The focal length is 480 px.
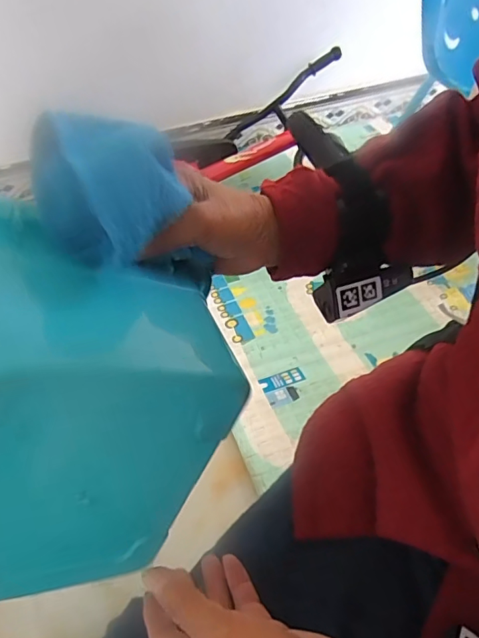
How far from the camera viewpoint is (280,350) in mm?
889

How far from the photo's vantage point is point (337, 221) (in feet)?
1.123

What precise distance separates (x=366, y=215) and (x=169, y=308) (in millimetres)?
155

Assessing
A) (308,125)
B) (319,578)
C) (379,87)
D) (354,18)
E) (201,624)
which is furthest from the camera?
(379,87)

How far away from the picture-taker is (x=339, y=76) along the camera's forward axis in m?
1.458

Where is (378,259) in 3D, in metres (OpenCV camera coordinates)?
(0.102, -0.042, 0.365)

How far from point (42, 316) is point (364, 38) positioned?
1454mm

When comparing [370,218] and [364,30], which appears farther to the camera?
[364,30]

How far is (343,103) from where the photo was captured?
4.970 feet

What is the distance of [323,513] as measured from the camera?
13.34 inches

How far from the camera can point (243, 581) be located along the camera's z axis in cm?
30.8

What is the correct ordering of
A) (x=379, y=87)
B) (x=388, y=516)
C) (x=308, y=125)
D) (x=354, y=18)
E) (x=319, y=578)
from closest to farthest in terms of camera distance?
(x=388, y=516)
(x=319, y=578)
(x=308, y=125)
(x=354, y=18)
(x=379, y=87)

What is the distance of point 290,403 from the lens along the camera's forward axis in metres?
0.803

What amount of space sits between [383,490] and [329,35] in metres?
1.412

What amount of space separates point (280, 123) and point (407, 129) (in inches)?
48.84

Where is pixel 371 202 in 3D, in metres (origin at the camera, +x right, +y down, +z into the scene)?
(0.091, -0.080, 0.346)

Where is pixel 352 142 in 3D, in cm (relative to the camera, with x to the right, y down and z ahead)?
(35.1, -54.6, 157.6)

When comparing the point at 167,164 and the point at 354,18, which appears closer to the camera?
the point at 167,164

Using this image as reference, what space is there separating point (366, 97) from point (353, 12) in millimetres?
235

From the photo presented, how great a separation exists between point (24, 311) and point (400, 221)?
0.257 metres

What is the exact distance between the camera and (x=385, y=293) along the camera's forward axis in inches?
14.35

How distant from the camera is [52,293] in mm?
285

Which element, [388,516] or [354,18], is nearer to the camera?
[388,516]
